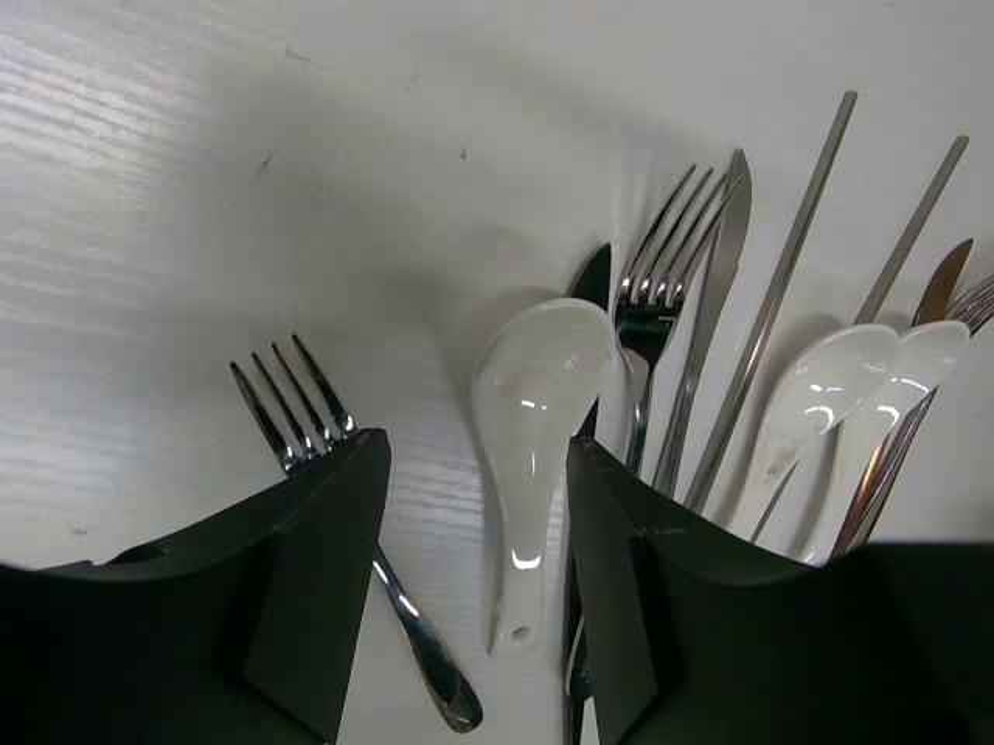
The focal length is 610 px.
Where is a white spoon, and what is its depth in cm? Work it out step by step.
Pixel: (934, 348)
Opposite edges: (817, 518), (947, 321)
Size in the image = sqrt((947 - 817)**2 + (518 - 321)**2) = 236 px
Real size ~ 9.3 cm
Distance = focal length * real size / size in the image = 610 * 9.3 / 236 = 24.0 cm
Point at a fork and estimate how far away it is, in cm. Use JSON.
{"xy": [657, 275], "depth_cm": 19.5}
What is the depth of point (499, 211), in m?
0.169
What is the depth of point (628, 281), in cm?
19.2
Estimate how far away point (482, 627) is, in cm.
21.0
